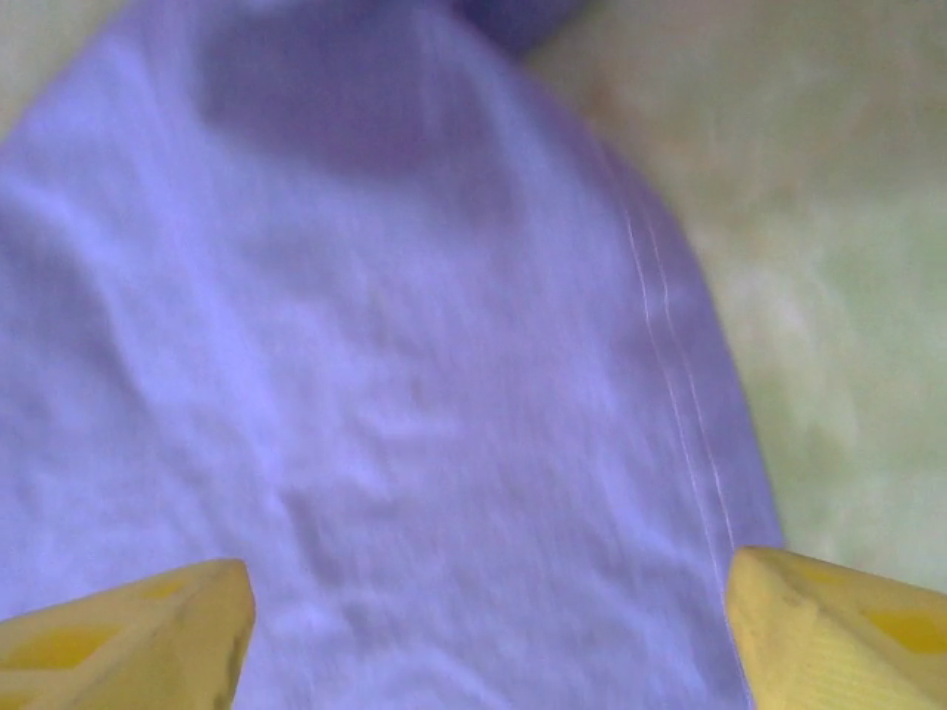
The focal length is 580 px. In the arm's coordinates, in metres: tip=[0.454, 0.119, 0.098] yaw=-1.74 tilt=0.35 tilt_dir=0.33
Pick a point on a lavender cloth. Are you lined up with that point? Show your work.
Lavender cloth: at (352, 329)
Spot straight below the gripper: (532, 442)
Offset right in the picture ≈ -0.054 m
Offset up in the picture ≈ 0.034 m
Picture right, in the arm's axes = (cos(yaw), sin(yaw)) = (cos(-1.74), sin(-1.74)) = (-0.168, -0.986)
Picture up, in the arm's axes = (-sin(yaw), cos(yaw)) = (0.986, -0.168)
Move = offset right × picture right + offset up × picture up = -0.054 × (-0.168, -0.986) + 0.034 × (0.986, -0.168) = (0.043, 0.048) m
Target = tip + move = (0.454, 0.119) + (0.043, 0.048) = (0.497, 0.167) m
Length of the move = √(0.043² + 0.048²) = 0.064 m
Lined up (within 0.02 m)? 0.064 ≥ 0.02, so no
